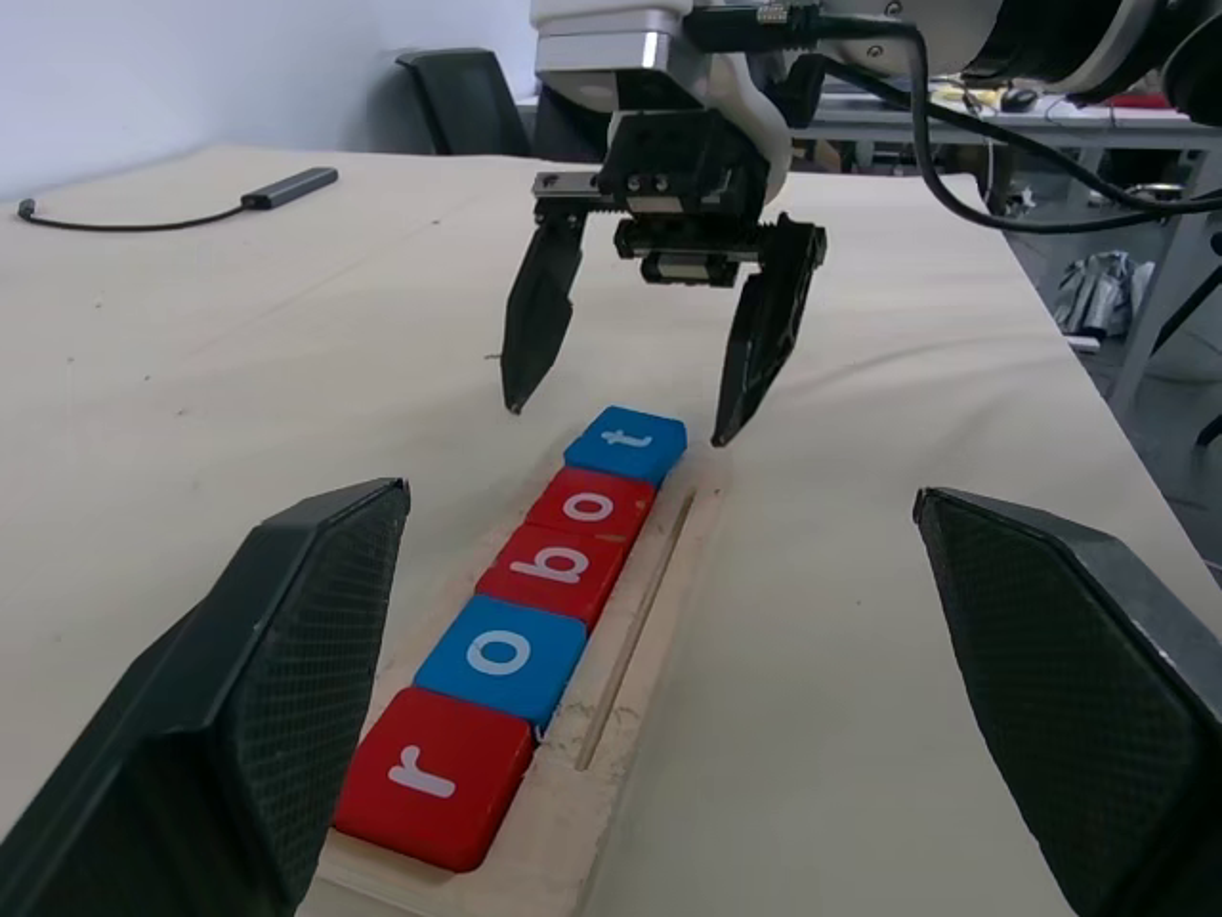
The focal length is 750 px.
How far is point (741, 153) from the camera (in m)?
0.234
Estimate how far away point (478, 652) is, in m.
0.180
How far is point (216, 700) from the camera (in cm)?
5.7
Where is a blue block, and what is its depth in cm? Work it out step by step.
Pixel: (506, 658)
Endpoints: (445, 634), (567, 678)
Apparent size = √((567 - 445)² + (678 - 634)²) = 130 px
True size ≈ 3.3 cm
Depth = focal length × true size / apparent size = 750 × 3.3 / 130 = 19.0 cm
